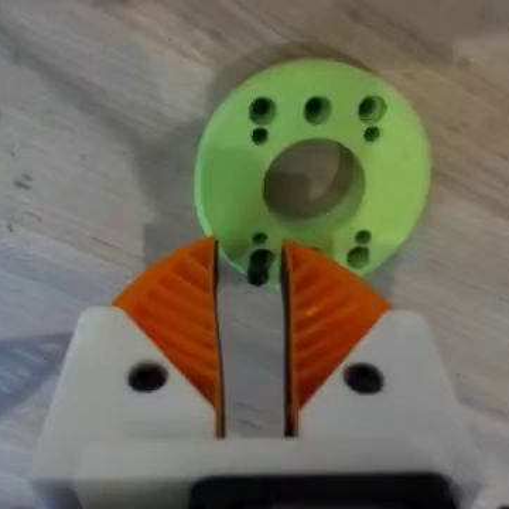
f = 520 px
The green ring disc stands 2.1 cm high.
